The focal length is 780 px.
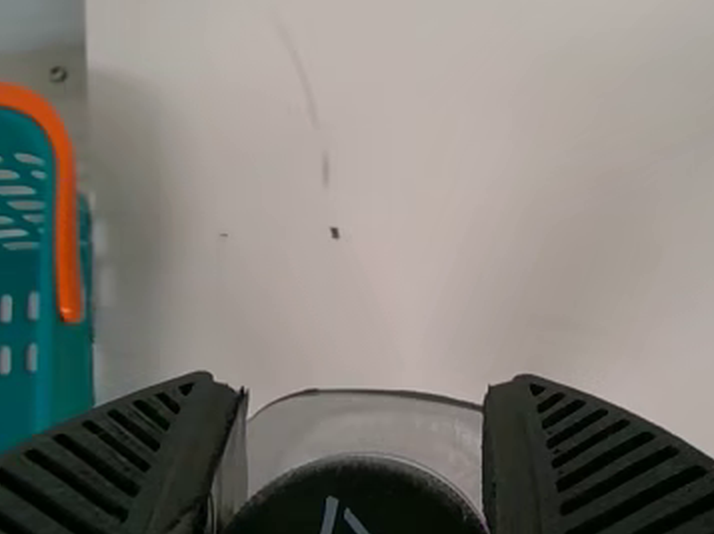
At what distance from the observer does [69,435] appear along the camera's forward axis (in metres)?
0.104

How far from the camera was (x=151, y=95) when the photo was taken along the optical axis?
0.444m

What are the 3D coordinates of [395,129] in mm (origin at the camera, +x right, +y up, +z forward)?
(21, 73, 424)

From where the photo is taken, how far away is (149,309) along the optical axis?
0.410 m

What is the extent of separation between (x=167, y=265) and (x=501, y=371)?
181mm

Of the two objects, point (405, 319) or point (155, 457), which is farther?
point (405, 319)

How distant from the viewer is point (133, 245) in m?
0.421

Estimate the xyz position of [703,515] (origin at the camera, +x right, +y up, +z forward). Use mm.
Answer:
(39, -28, 84)

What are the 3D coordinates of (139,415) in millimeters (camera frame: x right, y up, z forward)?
(-31, -21, 111)

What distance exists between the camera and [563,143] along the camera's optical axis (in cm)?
41.3

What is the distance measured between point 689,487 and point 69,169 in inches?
13.17

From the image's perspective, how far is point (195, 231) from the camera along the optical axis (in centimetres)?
42.0

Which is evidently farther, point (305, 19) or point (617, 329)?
point (305, 19)

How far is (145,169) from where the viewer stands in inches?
17.03

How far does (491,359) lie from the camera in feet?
1.261

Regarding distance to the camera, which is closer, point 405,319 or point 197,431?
point 197,431

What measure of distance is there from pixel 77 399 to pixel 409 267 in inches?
6.77

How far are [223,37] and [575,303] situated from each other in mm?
242

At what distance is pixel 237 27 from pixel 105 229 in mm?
134

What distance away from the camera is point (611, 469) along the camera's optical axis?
3.65 inches

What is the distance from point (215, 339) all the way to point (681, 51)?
29.3 centimetres

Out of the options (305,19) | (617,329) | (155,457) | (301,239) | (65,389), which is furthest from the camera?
(305,19)

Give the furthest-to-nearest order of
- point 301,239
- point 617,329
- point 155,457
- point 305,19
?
point 305,19, point 301,239, point 617,329, point 155,457
